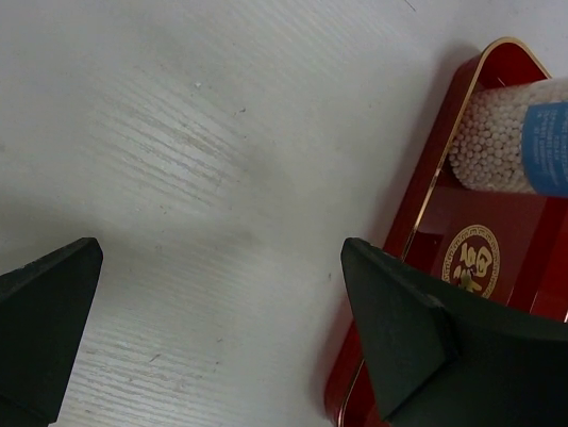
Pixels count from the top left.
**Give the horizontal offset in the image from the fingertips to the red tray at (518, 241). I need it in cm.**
right 19.7 cm

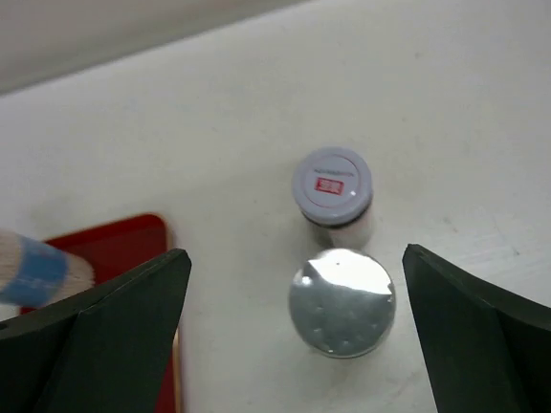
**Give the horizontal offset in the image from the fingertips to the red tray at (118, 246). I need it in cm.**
left 19.9 cm

